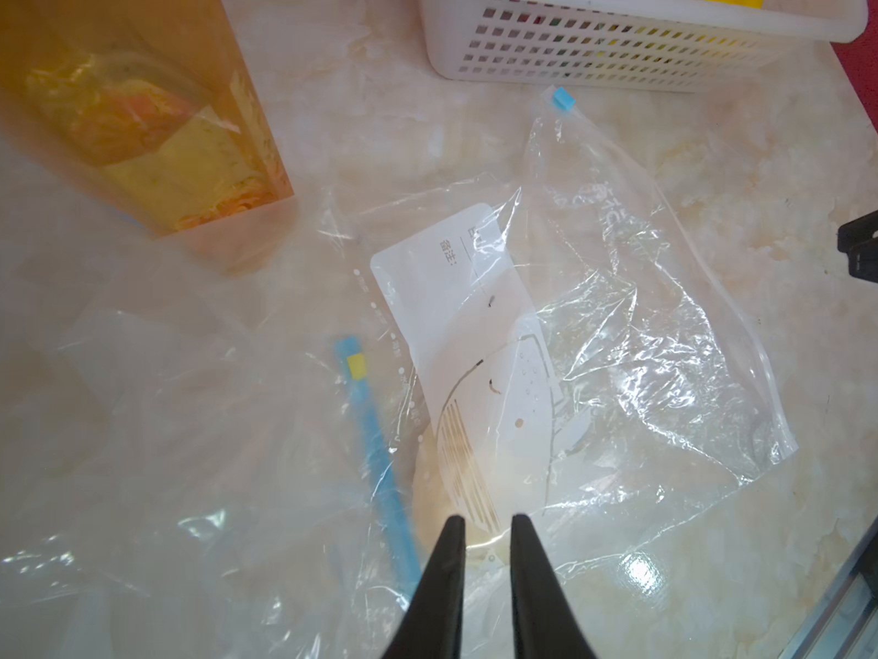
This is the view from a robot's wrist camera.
gap fingertips the white basket at (630, 44) (mm): 294
